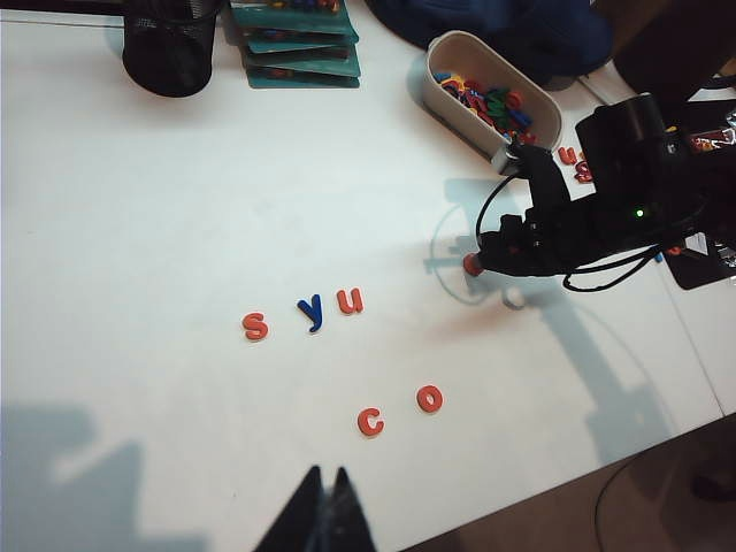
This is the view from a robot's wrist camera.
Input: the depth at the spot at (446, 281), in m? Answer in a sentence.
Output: The spot at (446, 281) appears at a camera distance of 0.559m.
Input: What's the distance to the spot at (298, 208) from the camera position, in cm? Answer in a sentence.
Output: The distance from the camera to the spot at (298, 208) is 52.8cm.
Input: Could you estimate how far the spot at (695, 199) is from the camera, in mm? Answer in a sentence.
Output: Seen from the camera, the spot at (695, 199) lies at a depth of 355mm.
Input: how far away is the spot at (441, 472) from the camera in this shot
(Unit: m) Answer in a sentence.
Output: The camera is separated from the spot at (441, 472) by 0.478m.
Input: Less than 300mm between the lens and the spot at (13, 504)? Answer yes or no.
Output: No.
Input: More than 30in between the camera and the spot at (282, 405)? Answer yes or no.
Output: No.
